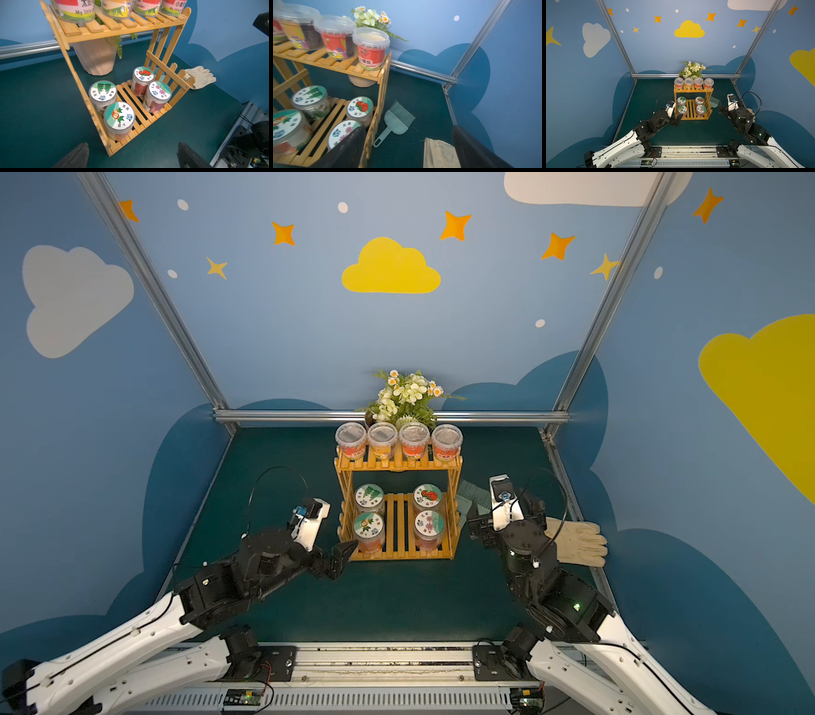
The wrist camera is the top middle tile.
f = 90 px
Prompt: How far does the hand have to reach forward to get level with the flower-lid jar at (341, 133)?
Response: Roughly 4 inches.

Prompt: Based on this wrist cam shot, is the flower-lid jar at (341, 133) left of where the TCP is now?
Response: Yep.

